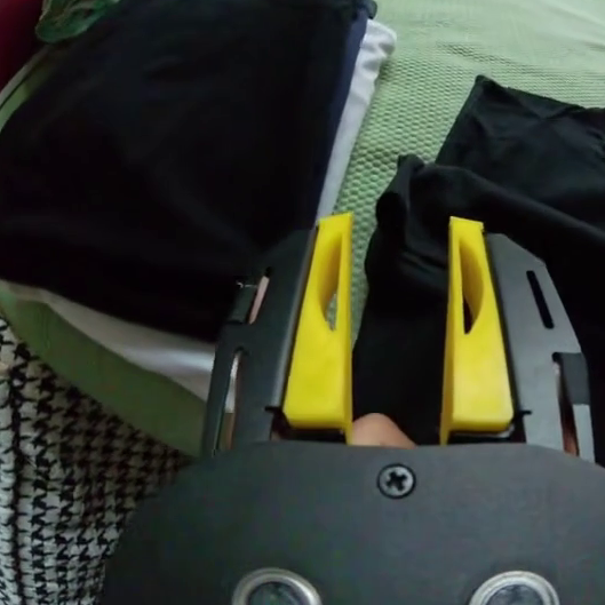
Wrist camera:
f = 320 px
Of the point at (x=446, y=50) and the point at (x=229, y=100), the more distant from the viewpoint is the point at (x=446, y=50).
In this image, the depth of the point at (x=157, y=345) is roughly 21 centimetres.
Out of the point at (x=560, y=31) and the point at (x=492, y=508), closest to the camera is the point at (x=492, y=508).
